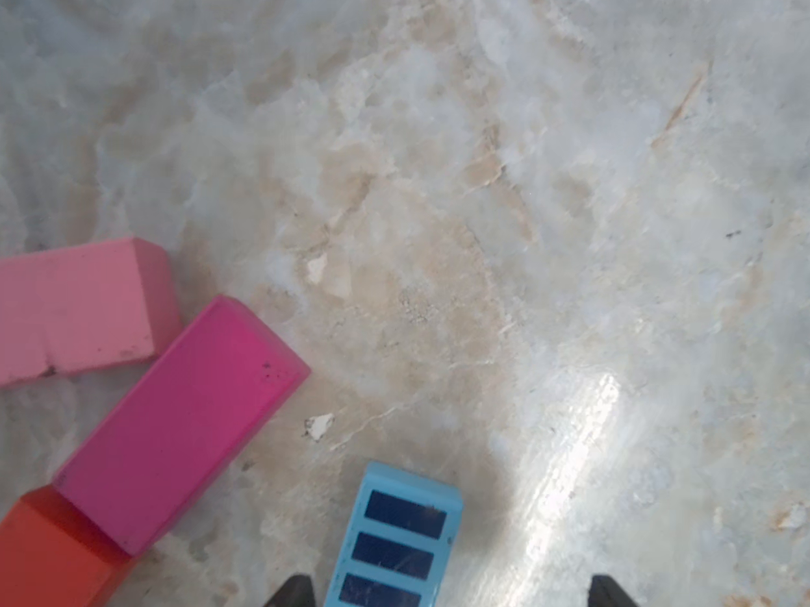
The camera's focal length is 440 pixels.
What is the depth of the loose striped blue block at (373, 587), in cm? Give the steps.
Physical span ≈ 2.8 cm
Edges: (334, 575), (432, 606)
Span in pixels = √((432 − 334)² + (606 − 575)²) = 103 px
Distance = focal length × physical span / span in pixels = 440 × 2.8 / 103 = 12.0 cm
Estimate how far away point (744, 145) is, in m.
0.138
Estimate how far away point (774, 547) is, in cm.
14.2
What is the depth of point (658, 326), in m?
0.137
